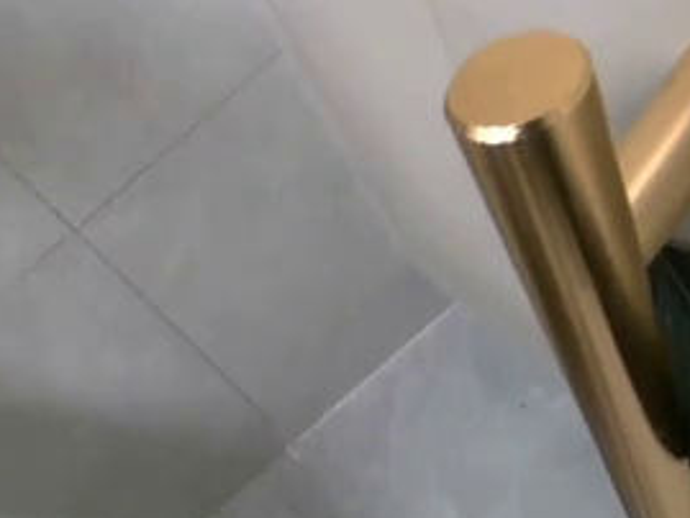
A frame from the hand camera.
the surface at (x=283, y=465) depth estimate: 871mm
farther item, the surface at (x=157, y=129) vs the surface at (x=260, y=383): The surface at (x=260, y=383)
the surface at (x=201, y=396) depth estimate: 763mm
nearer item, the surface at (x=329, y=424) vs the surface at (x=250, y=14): The surface at (x=250, y=14)
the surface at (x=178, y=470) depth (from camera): 808mm
